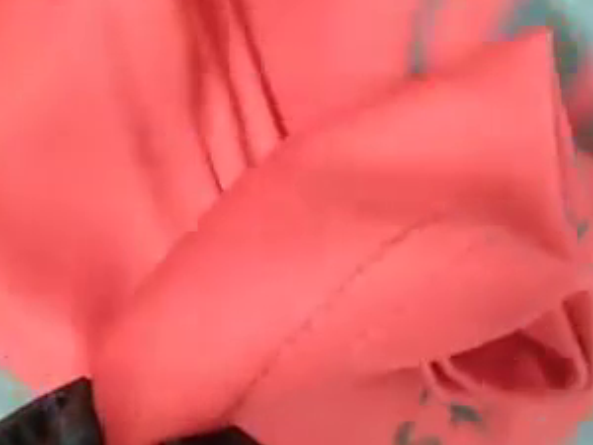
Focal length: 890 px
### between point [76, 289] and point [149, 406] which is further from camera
Looks like point [76, 289].

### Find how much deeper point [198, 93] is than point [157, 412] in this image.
Something like 1.7 in.

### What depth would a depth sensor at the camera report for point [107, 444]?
About 4.9 in.

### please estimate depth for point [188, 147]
Roughly 6.7 in from the viewpoint.

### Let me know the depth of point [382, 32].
Somewhere near 7.0 in.

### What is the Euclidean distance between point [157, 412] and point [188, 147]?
Looks like 2.4 in.

